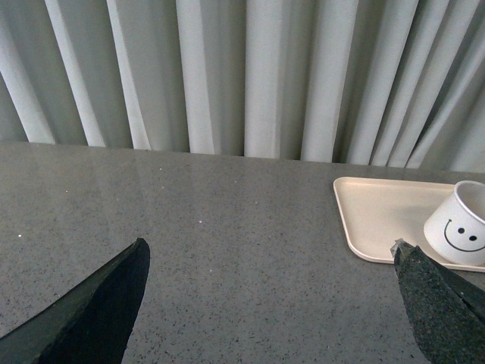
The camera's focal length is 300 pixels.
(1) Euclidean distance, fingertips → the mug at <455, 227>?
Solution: 406 mm
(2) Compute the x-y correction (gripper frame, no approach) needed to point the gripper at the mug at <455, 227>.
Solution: right 276 mm / down 176 mm
